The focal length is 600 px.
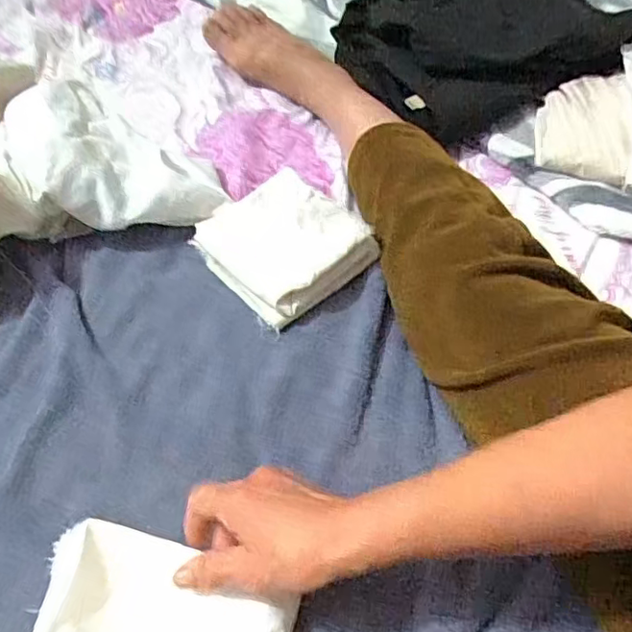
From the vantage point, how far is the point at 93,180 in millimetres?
569

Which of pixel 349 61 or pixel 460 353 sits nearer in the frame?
pixel 460 353

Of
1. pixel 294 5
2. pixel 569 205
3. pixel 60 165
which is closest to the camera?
pixel 60 165

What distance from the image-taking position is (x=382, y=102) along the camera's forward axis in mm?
689

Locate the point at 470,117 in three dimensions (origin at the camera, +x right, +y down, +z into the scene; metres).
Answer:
(0.176, -0.227, 0.692)

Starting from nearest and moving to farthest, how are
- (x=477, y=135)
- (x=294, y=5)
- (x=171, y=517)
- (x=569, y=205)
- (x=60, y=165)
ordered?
(x=171, y=517) < (x=60, y=165) < (x=569, y=205) < (x=477, y=135) < (x=294, y=5)

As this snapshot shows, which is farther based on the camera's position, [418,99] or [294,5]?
[294,5]

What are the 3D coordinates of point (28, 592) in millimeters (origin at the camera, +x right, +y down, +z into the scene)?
(-204, 196, 429)

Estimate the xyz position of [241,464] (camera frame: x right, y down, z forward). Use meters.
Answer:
(-0.059, 0.118, 0.481)

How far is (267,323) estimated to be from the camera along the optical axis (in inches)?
21.94

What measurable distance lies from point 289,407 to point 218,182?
0.278 metres

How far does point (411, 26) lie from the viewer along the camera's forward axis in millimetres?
708

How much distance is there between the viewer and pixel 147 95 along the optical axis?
761 mm

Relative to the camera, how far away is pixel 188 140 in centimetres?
72.5

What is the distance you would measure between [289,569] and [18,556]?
0.224 meters

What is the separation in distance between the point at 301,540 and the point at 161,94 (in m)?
0.609

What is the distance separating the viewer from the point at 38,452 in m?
0.486

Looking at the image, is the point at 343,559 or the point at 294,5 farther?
the point at 294,5

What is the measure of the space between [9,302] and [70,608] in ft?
1.062

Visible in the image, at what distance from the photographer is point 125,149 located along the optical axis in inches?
23.72

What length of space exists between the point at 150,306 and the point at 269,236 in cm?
13.1

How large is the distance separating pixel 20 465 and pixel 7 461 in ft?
0.040

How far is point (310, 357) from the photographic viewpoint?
541mm
